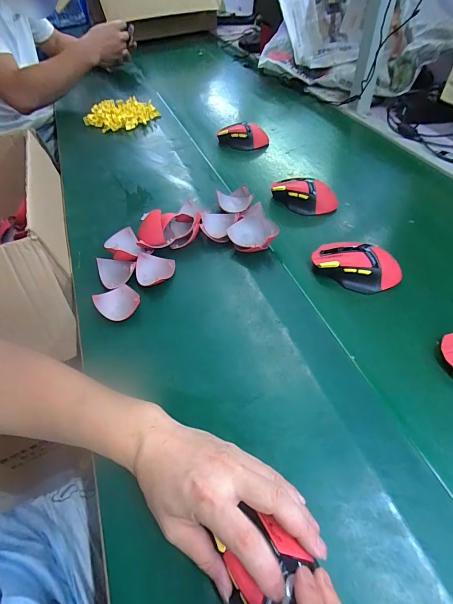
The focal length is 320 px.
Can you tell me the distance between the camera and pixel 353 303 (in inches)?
17.23

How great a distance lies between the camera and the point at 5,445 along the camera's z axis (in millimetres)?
785

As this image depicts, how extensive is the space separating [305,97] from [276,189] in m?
0.477

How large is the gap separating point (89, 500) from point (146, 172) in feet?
1.934

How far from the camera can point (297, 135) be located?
0.754 meters

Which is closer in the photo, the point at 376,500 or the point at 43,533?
the point at 376,500

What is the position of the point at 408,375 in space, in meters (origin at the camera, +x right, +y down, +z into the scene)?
(0.205, 0.083, 0.365)

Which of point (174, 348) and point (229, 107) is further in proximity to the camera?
point (229, 107)

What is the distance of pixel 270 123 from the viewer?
0.837m

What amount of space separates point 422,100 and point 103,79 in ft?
3.404

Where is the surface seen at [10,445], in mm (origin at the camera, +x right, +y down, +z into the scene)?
(-527, 350, 792)

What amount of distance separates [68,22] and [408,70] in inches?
92.72

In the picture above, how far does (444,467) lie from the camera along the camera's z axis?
306mm

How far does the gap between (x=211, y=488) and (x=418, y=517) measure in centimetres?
18.5

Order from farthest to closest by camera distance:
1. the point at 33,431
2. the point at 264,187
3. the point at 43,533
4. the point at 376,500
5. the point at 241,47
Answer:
the point at 241,47
the point at 264,187
the point at 43,533
the point at 33,431
the point at 376,500

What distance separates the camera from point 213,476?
0.825ft

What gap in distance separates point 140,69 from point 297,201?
101.7 cm

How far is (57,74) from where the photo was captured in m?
0.983

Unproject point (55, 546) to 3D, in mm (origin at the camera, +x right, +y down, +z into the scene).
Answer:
(-198, 283, 375)

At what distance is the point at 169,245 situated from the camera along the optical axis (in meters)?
0.498

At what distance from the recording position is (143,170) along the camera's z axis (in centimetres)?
68.5

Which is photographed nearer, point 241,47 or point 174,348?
point 174,348

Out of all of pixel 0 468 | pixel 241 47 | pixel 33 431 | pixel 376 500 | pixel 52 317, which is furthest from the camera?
pixel 241 47
